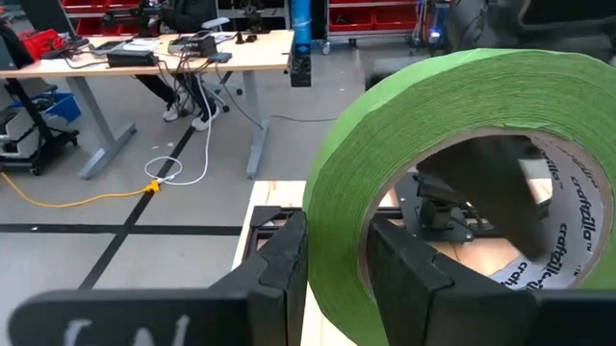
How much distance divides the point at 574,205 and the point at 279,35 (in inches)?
90.83

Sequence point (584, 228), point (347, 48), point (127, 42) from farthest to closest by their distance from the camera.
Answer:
point (347, 48) > point (127, 42) > point (584, 228)

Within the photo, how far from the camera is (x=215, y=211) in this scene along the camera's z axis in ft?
6.337

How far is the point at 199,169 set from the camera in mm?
2289

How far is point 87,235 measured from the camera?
1.804 m

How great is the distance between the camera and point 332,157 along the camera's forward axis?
9.2 centimetres

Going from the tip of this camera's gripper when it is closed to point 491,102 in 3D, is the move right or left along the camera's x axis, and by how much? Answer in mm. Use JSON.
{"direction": "right", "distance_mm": 40}

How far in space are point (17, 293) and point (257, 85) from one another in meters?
2.686

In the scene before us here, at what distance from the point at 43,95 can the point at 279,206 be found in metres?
3.268

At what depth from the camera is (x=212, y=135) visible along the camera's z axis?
266.8cm

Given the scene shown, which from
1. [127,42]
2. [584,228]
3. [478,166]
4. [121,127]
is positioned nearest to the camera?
[584,228]

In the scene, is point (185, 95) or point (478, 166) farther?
point (185, 95)

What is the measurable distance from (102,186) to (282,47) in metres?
1.570

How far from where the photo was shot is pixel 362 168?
9.3cm

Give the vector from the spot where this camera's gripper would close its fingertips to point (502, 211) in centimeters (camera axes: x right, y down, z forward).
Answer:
(6.7, -0.5, 1.5)

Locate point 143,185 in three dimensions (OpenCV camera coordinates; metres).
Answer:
(-1.161, 0.071, 2.158)

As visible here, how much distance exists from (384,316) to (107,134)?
2.883 metres

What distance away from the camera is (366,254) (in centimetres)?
10.3

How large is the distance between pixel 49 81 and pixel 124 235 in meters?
2.433

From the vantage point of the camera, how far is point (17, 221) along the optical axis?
1914 millimetres

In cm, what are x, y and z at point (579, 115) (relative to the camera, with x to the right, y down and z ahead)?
(7.5, -1.7, 8.6)

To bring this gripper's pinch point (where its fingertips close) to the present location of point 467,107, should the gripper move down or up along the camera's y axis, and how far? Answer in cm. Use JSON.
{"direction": "up", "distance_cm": 3.8}

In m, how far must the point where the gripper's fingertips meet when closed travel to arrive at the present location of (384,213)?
0.578

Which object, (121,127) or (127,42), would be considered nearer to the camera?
(127,42)

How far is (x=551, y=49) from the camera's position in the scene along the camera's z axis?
0.152 meters

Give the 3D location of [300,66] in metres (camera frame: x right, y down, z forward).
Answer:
(-0.065, -0.715, 2.038)

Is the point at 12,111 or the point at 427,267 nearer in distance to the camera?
the point at 427,267
